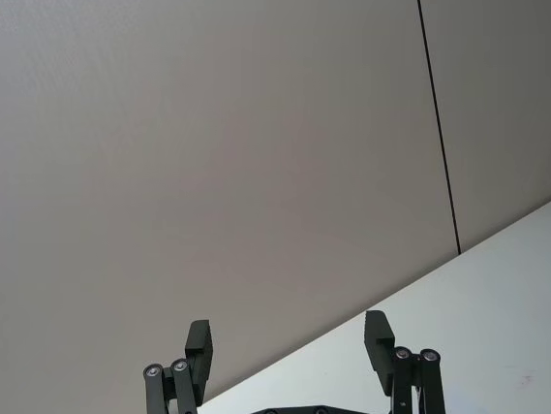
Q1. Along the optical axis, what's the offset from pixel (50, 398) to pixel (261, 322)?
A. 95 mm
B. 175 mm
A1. A. 95 mm

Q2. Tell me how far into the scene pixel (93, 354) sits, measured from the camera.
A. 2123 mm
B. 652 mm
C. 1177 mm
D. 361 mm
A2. D. 361 mm

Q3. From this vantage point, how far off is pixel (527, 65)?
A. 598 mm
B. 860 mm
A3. A. 598 mm

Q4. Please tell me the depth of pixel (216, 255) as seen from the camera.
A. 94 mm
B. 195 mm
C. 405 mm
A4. C. 405 mm

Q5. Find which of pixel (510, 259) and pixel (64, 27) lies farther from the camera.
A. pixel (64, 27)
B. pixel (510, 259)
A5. B. pixel (510, 259)

